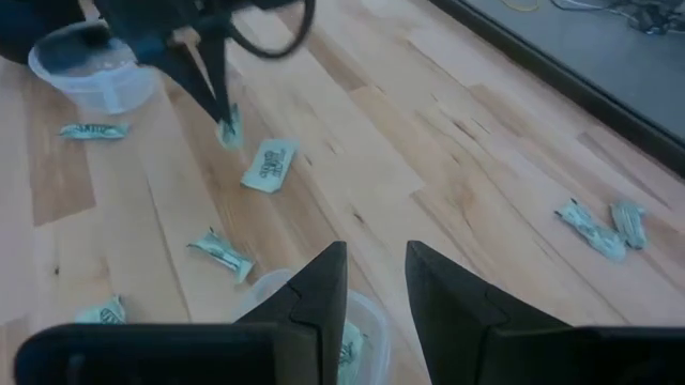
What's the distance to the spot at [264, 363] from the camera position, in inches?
I'd say 1.4 in.
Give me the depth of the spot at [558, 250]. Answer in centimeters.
Roughly 28.6 cm.
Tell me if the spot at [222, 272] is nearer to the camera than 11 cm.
No.
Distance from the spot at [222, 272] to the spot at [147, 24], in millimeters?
Close to 180 mm.
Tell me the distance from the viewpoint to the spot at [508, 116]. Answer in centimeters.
About 38.2 cm from the camera.
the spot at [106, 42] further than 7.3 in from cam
Yes.
